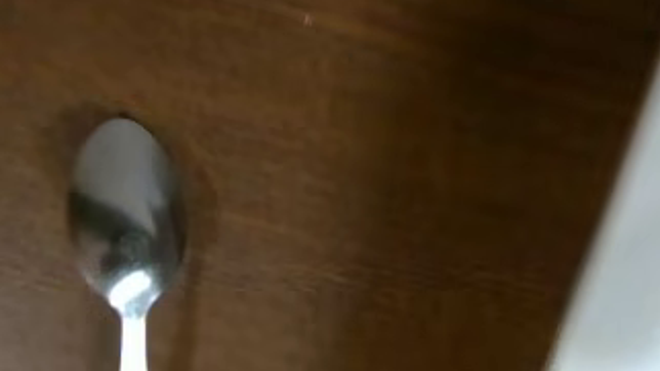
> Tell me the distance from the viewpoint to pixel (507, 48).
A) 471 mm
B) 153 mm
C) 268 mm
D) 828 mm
B) 153 mm
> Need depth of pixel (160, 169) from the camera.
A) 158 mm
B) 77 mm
A) 158 mm
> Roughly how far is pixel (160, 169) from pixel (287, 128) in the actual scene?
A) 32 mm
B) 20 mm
A) 32 mm
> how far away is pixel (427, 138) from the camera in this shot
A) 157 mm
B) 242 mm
A) 157 mm
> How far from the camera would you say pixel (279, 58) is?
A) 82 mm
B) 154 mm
B) 154 mm
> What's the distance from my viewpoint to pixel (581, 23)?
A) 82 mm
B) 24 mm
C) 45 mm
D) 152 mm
D) 152 mm
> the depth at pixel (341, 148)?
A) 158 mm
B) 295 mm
A) 158 mm
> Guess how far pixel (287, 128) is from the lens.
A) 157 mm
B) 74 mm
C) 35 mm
A) 157 mm
